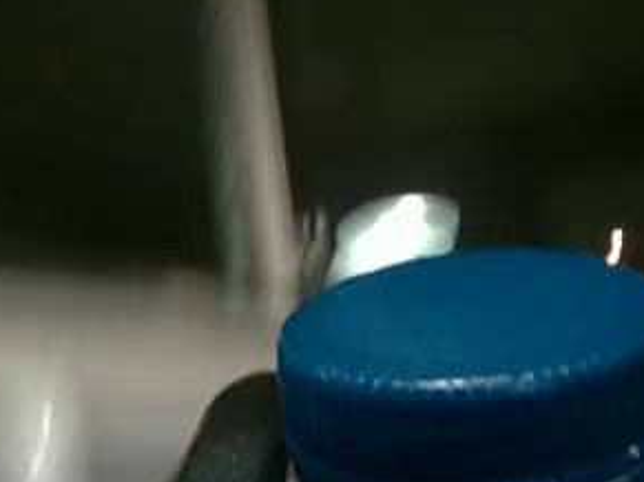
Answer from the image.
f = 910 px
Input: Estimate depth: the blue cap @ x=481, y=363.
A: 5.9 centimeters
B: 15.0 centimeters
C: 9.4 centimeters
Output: A: 5.9 centimeters
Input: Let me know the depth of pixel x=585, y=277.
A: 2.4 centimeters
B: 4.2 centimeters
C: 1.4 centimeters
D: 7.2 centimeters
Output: D: 7.2 centimeters
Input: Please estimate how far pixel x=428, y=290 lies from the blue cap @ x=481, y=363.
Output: 1.6 centimeters
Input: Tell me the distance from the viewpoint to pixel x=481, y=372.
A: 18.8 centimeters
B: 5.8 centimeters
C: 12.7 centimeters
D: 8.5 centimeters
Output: B: 5.8 centimeters
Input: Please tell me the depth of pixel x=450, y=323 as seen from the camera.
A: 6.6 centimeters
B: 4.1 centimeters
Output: A: 6.6 centimeters
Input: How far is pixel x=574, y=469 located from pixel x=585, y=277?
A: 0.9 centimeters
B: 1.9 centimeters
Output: B: 1.9 centimeters
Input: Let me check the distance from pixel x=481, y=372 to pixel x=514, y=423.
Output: 0.4 centimeters
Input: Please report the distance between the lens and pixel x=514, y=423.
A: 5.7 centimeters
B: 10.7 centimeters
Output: A: 5.7 centimeters
